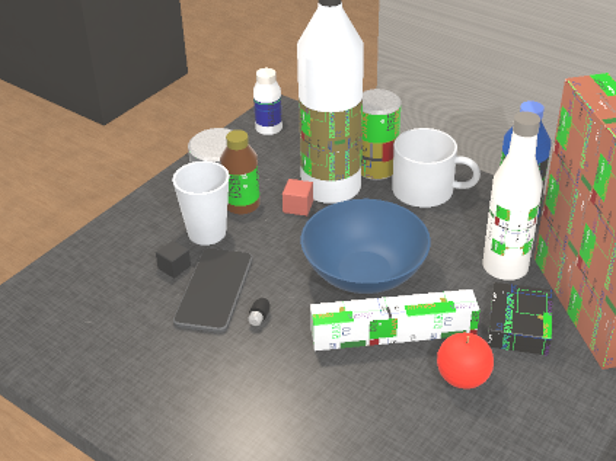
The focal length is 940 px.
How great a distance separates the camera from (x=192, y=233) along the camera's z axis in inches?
50.04

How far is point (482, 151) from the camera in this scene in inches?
72.01

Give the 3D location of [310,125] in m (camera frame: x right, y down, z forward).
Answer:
(0.004, -0.143, 1.271)

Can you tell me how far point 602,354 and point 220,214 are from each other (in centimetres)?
51.3

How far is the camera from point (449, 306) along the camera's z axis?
111.9cm

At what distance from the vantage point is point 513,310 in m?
1.131

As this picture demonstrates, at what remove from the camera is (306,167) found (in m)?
1.327

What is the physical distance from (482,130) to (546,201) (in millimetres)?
647

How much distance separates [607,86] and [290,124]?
58.4 centimetres

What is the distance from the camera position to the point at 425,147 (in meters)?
1.371

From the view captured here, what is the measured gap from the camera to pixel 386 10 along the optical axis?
178.3 cm

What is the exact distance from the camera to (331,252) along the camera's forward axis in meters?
1.248

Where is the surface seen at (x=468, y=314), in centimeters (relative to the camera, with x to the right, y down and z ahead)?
(19.1, 10.0, 111.8)

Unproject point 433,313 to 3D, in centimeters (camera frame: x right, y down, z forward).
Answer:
(14.8, 9.8, 111.1)

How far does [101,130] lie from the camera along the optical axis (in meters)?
2.912

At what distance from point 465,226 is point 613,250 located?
30.6cm

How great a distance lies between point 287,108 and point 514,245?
51.7 centimetres
